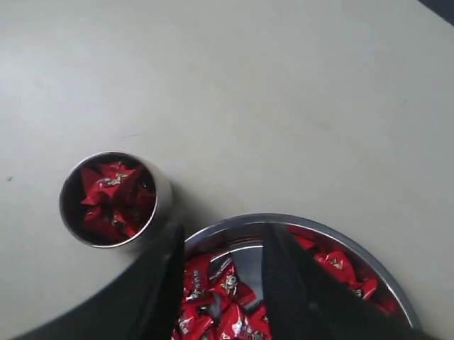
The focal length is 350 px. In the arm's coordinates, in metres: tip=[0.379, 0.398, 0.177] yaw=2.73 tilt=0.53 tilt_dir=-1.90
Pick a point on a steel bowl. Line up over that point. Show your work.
Steel bowl: pixel (235, 236)
Going straight down, the gripper lands at: (230, 230)
Error right in the picture ~ 0.003 m
Error up in the picture ~ -0.005 m
Picture right, in the arm's axes = (cos(yaw), sin(yaw)) = (cos(2.73), sin(2.73)) = (-0.916, 0.400)
Picture up, in the arm's axes = (-sin(yaw), cos(yaw)) = (-0.400, -0.916)
Move = error right * picture right + error up * picture up = 0.003 * (-0.916, 0.400) + (-0.005) * (-0.400, -0.916) = (-0.001, 0.006) m
Target = tip + move = (0.379, 0.398) + (-0.001, 0.006) = (0.378, 0.404) m
Length of the move = sqrt((-0.001)**2 + 0.006**2) = 0.006 m
Lined up before the move (within 0.02 m)? 0.006 < 0.02, so yes
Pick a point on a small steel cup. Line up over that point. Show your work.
Small steel cup: pixel (73, 212)
Going straight down, the gripper lands at: (230, 230)
Error right in the picture ~ -0.107 m
Error up in the picture ~ 0.013 m
Picture right, in the arm's axes = (cos(yaw), sin(yaw)) = (cos(2.73), sin(2.73)) = (-0.916, 0.400)
Picture up, in the arm's axes = (-sin(yaw), cos(yaw)) = (-0.400, -0.916)
Move = error right * picture right + error up * picture up = -0.107 * (-0.916, 0.400) + 0.013 * (-0.400, -0.916) = (0.093, -0.055) m
Target = tip + move = (0.379, 0.398) + (0.093, -0.055) = (0.472, 0.343) m
Length of the move = sqrt(0.093**2 + (-0.055)**2) = 0.108 m
Lined up before the move (within 0.02 m)? 0.108 >= 0.02, so no
